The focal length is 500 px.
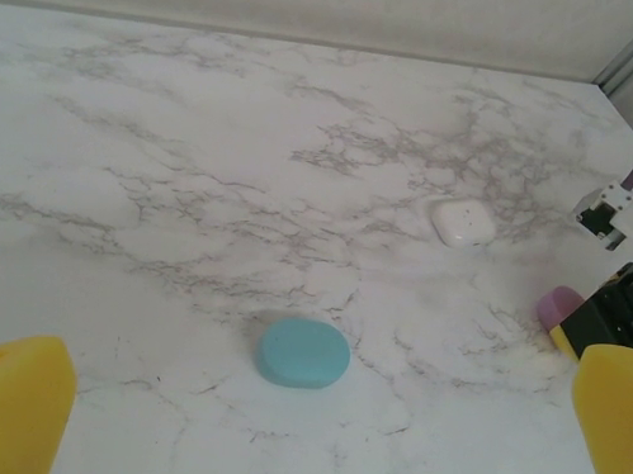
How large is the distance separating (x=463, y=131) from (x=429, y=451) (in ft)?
1.17

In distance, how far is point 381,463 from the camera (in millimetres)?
321

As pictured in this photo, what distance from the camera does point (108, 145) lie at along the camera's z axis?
38.1 centimetres

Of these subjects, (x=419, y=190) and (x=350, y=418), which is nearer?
(x=350, y=418)

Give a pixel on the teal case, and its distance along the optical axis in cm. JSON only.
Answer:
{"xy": [303, 352], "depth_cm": 31.6}

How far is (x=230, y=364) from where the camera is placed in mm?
321

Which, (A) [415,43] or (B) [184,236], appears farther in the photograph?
(A) [415,43]

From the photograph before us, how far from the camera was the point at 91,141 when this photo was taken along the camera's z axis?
377 millimetres

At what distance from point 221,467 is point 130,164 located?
8.89 inches

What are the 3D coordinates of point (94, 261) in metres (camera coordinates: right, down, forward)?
(-0.146, 0.016, 0.327)

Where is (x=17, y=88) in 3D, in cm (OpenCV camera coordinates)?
(-23.3, -11.6, 38.0)

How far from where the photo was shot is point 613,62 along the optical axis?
0.78 metres

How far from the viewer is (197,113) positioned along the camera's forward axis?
431mm

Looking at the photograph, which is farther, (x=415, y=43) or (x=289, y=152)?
(x=415, y=43)

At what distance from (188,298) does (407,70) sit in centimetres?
40.4

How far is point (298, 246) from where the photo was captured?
1.283 ft

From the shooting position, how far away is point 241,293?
35.2 cm

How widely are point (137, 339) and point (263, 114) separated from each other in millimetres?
240
